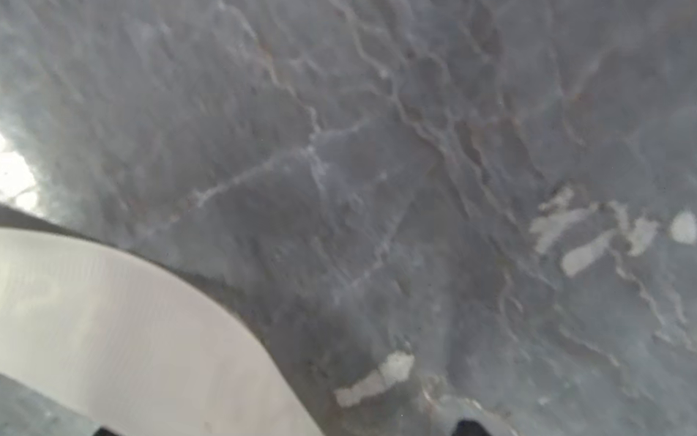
What's the distance from my viewpoint to the ribbon seen at (23, 289) (centimeters)? Digits only.
Answer: 8.0
Camera distance of the surface at (667, 122) (centimeters)? Digits only.
Answer: 10.0
What depth does the camera see the surface at (55, 169) at (centimeters)? Digits only.
Answer: 7.4
